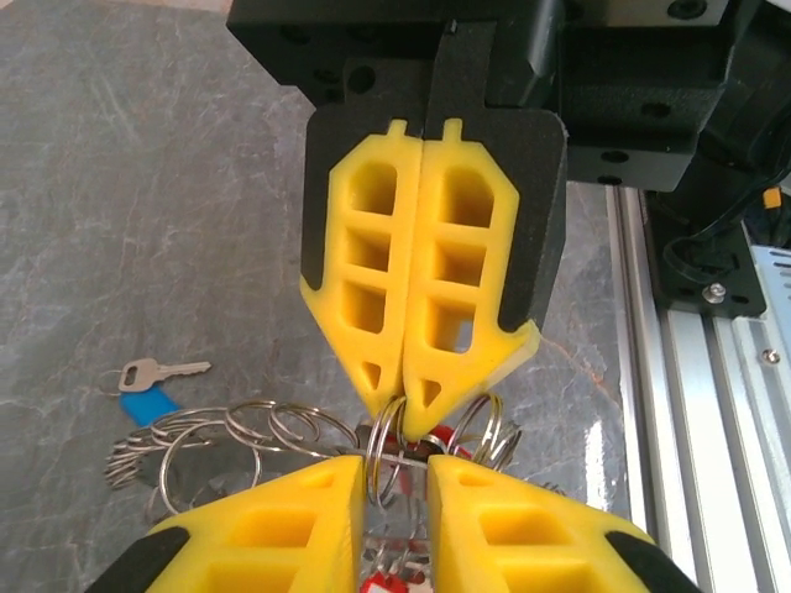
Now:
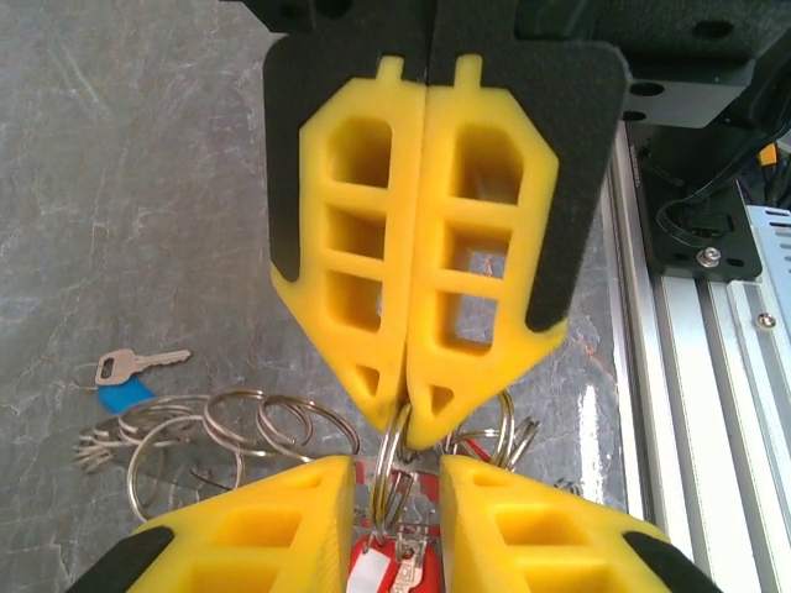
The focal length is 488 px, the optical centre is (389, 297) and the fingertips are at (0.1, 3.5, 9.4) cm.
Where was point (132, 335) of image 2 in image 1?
[156, 345]
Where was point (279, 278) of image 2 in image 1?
[306, 286]
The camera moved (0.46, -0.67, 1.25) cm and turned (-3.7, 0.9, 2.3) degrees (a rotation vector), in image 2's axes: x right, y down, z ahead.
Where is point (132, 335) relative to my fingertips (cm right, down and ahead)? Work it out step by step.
Same point in image 1: (156, 345)
Lens distortion: small
Without the rotation = (156, 345) rotated by (3.7, -0.9, -2.3) degrees = (149, 323)
Parallax in x = 149 - 132 = 17 px
Pixels from centre = 149 - 389 = -240 px
Depth = (focal length × move right - pixels from centre × move ahead) / parallax = (488 × 0.46 - (-240) × 1.25) / 17 = (224.48 - (-300)) / 17 = 524.48 / 17 = 30.9 cm
Right of the camera ≈ -16.5 cm
Down from the camera ≈ 2.4 cm
Offset = (right, down, depth) - fingertips = (-16.5, 2.4, 30.9) - (0.1, 3.5, 9.4) = (-16.6, -1.1, 21.5) cm
Between the fingers? no
